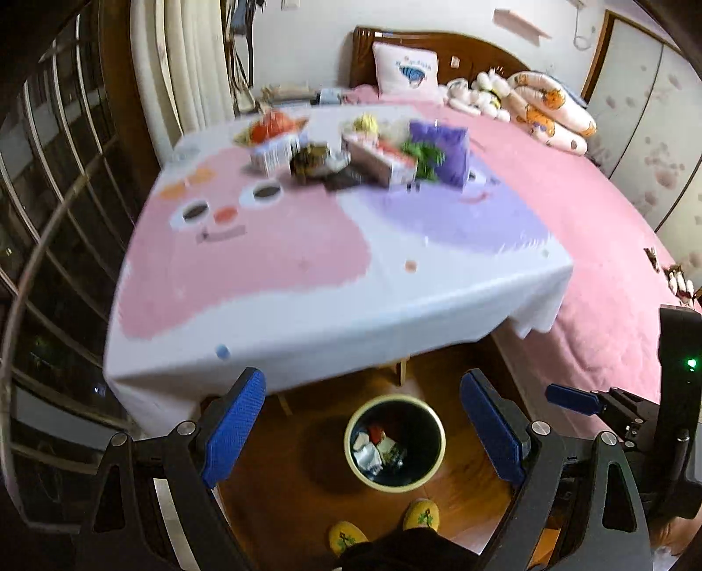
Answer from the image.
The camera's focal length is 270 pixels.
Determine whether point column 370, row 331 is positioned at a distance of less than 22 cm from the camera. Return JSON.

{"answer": false}

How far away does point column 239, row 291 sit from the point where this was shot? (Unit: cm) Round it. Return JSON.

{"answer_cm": 29}

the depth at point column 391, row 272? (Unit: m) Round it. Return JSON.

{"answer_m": 0.32}

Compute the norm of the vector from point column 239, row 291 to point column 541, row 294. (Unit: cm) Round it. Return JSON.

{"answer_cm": 46}

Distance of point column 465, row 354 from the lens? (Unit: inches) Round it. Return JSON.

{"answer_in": 38}

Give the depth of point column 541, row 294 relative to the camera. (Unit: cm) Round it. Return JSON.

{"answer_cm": 39}

